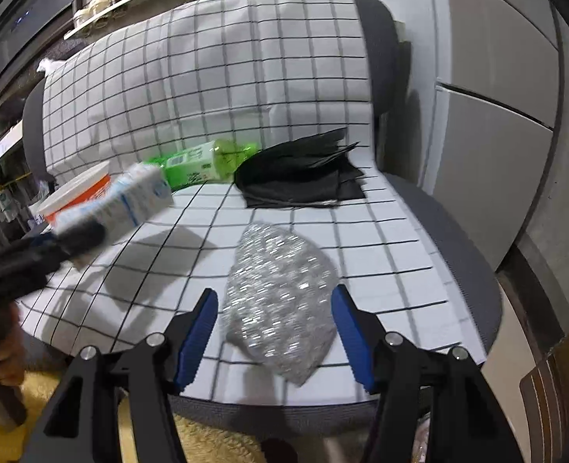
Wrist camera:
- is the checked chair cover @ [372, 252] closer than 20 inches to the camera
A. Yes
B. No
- A
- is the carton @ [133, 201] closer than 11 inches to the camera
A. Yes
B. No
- A
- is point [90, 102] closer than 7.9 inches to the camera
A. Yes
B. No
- B
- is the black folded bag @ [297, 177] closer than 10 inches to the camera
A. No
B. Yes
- A
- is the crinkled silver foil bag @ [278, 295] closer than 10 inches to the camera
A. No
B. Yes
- B
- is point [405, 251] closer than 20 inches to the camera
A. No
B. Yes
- B
